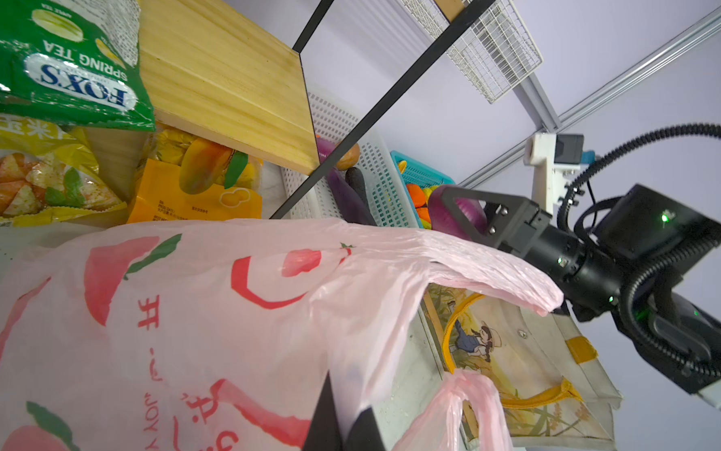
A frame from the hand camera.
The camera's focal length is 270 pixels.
the point at (151, 8) camera depth ... 0.223 m
camera range to the point at (296, 49) ... 0.371 m
greater camera distance (the point at (467, 245), the point at (247, 69)) ... The point at (247, 69)
nearer the camera, the point at (207, 82) or the point at (514, 288) ... The point at (514, 288)
camera depth of the point at (172, 5) ... 0.242 m
range the point at (296, 49) to the point at (514, 288) ... 0.386 m
direct distance the point at (247, 69)–the point at (467, 245) ... 0.275 m
